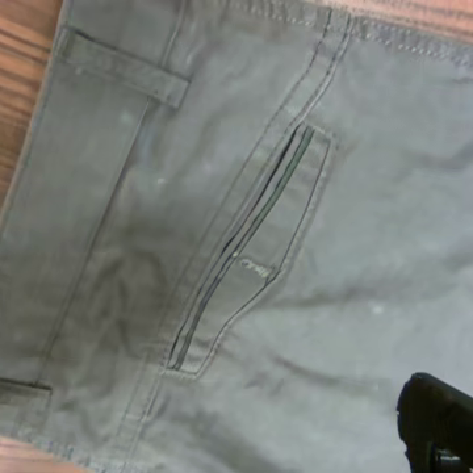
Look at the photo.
To be in line with the pale grey garment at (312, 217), the fingertips should slide 56 millimeters to the right.
The axial distance from the jaws to the pale grey garment is 125 millimeters.
